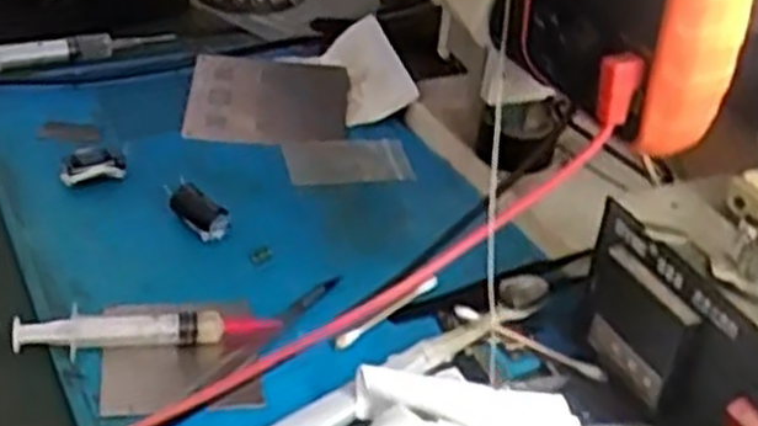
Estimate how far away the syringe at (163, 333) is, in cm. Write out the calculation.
Endpoints: (11, 333), (280, 321)
True size ≈ 11.8 cm
Size in pixels = sqrt((280 - 11)^2 + (333 - 321)^2) = 269 px
Focal length ≈ 960 px
Depth = focal length * true size / size in pixels = 960 * 11.8 / 269 = 42.1 cm
